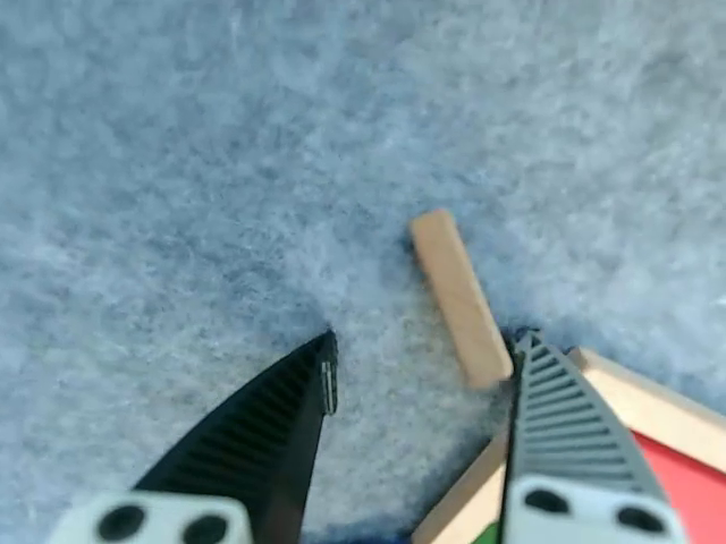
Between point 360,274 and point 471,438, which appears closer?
point 360,274

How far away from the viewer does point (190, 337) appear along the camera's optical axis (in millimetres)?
118

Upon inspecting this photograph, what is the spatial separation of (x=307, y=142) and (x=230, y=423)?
0.055 meters

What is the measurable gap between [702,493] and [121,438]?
0.145 m

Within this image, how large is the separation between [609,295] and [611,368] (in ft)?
0.054

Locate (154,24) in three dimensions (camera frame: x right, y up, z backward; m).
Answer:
(-0.036, 0.043, -0.090)

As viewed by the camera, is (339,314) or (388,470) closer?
(339,314)

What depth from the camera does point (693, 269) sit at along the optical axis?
0.359 ft

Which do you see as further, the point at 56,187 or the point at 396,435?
the point at 396,435

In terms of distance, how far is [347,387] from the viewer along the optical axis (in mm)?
124

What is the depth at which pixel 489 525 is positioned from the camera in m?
0.131

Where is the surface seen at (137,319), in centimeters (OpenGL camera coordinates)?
(-5.1, -1.1, -11.6)

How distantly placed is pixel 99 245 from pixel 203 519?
6.3 centimetres

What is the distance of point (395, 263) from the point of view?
0.109 metres

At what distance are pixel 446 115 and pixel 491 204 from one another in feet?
0.066

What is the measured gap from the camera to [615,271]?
110mm

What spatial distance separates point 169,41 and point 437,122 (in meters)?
0.050

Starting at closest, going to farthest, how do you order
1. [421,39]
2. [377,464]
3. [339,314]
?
1. [421,39]
2. [339,314]
3. [377,464]

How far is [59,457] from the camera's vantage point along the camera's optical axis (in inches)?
5.34

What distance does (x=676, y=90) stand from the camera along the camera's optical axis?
0.309ft

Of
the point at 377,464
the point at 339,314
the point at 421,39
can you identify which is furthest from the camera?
the point at 377,464

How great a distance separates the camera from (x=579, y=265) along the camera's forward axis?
4.30 inches

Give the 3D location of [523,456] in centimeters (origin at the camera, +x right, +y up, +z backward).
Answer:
(2.6, -3.0, -8.4)
